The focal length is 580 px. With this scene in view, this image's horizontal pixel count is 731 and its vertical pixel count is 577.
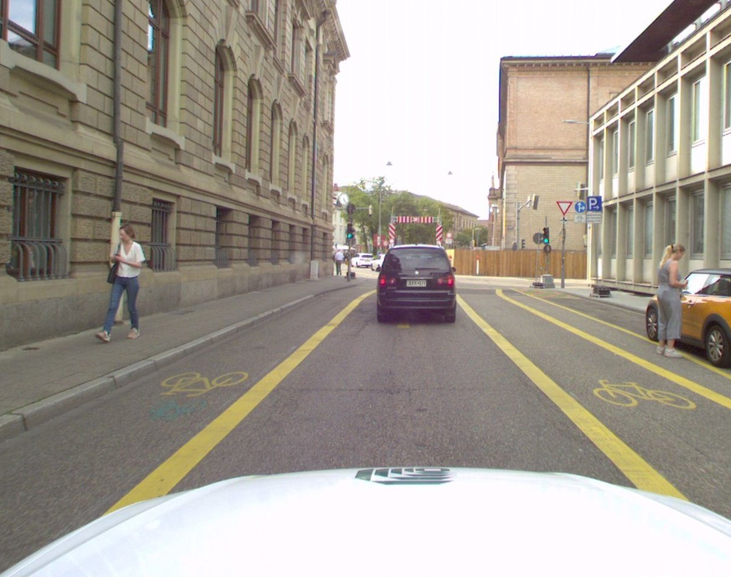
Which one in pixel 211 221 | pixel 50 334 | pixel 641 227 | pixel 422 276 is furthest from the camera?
pixel 641 227

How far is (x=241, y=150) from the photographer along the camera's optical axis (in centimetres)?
1890

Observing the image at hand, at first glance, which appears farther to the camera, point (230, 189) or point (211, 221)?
point (230, 189)

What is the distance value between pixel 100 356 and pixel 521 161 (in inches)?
1749

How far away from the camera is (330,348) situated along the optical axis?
952cm

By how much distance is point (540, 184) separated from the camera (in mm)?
47568

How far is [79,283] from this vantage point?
9.85m

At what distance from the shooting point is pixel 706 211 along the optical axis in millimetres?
17028

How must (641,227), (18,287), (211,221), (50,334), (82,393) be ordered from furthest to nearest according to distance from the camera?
(641,227) → (211,221) → (50,334) → (18,287) → (82,393)

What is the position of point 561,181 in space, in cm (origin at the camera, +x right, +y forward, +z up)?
(1657, 4725, 890)

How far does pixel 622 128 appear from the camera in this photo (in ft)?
79.5

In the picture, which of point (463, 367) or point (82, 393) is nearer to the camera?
point (82, 393)

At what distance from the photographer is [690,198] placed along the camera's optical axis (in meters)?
18.8

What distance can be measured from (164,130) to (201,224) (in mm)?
3089

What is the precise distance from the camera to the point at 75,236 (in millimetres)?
9840

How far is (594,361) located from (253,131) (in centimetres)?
1644

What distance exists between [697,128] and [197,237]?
53.3 ft

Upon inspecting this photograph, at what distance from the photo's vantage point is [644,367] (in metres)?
7.94

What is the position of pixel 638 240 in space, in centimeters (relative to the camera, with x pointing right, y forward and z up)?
(1111, 2280, 196)

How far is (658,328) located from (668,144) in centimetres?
1434

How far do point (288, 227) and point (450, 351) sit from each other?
18.0 meters

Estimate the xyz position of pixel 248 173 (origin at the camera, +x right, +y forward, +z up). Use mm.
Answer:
(-3936, 19754, 3919)

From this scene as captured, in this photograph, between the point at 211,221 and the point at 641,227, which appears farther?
the point at 641,227
